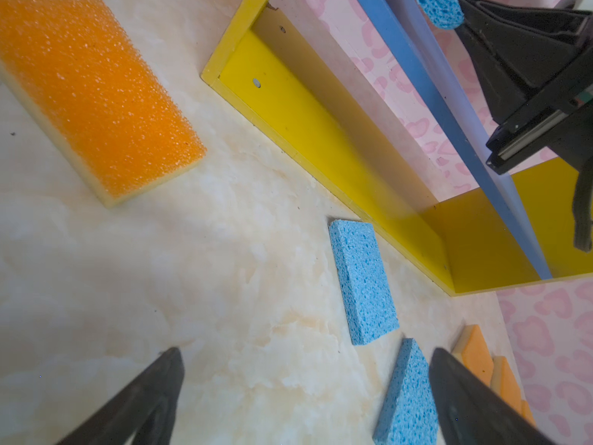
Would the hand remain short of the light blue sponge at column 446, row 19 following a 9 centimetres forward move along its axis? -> Yes.
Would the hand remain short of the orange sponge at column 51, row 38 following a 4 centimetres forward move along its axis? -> Yes.
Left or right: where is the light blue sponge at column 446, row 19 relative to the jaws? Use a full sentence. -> In the photo, the light blue sponge at column 446, row 19 is found to the right of the gripper.
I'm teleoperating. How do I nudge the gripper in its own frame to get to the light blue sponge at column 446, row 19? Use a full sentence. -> The fingertips will meet the light blue sponge at column 446, row 19 after a gripper-frame move of 9.8 centimetres to the right, 12.1 centimetres up and 14.4 centimetres forward.
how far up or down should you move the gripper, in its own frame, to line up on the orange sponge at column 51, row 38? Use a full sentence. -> The up/down offset of the orange sponge at column 51, row 38 from the tool axis, in the gripper frame, is 10.7 centimetres up.
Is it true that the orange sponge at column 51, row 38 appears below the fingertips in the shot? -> No.
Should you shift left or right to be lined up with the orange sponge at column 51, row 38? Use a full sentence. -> Compared with the jaws, the orange sponge at column 51, row 38 is off to the left.
